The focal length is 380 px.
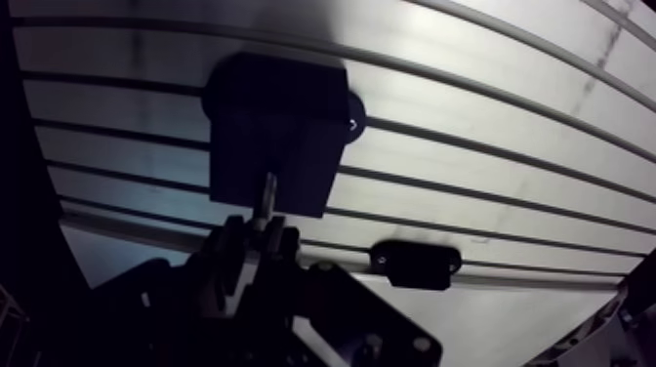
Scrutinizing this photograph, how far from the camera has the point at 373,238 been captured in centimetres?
36.7

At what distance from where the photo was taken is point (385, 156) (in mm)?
295

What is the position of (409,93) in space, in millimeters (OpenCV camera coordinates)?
(61, -71, 255)

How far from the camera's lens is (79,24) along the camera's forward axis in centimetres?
21.0

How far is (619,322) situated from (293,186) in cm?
361.0

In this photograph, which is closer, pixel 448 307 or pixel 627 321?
pixel 448 307

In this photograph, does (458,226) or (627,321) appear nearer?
(458,226)

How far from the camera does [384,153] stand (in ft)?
0.962

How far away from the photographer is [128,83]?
9.82 inches

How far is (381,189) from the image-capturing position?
32.1 cm

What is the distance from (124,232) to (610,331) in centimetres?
340.5

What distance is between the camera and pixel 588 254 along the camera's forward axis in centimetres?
39.7

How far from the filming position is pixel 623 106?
246 mm

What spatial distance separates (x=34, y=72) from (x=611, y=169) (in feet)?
1.790

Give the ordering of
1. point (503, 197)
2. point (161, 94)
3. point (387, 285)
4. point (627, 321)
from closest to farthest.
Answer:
point (161, 94), point (503, 197), point (387, 285), point (627, 321)

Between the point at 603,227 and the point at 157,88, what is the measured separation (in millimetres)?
492

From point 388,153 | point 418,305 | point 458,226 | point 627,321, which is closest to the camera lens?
point 388,153

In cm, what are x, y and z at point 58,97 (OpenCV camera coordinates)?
(-22.5, -8.2, 24.9)

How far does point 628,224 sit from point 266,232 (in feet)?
1.517

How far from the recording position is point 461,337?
0.516 metres

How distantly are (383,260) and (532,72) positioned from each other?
23.2 cm

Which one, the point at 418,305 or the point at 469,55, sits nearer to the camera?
the point at 469,55

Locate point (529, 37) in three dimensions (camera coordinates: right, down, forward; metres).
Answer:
(0.147, -0.112, 0.221)
